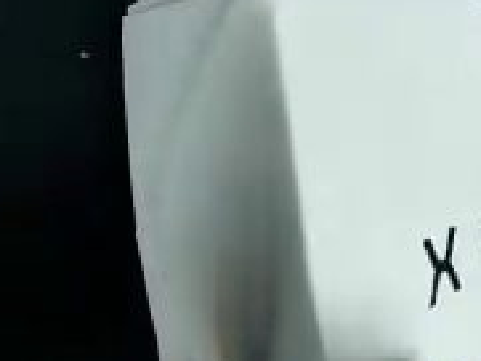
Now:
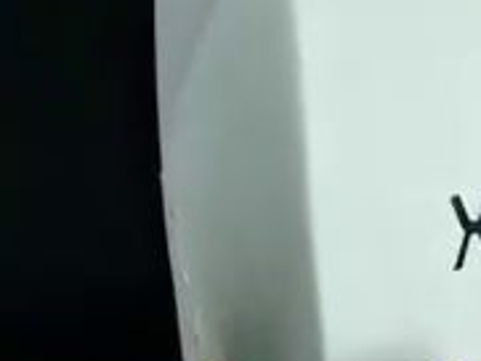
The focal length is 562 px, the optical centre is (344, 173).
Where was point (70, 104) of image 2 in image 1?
[42, 176]
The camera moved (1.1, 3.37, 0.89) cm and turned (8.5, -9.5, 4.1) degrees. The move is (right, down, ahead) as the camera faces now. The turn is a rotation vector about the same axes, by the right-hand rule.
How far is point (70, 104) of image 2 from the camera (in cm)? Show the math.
Same point in image 1: (42, 176)
Lens distortion: too large to triangulate
Depth: about 10.1 cm
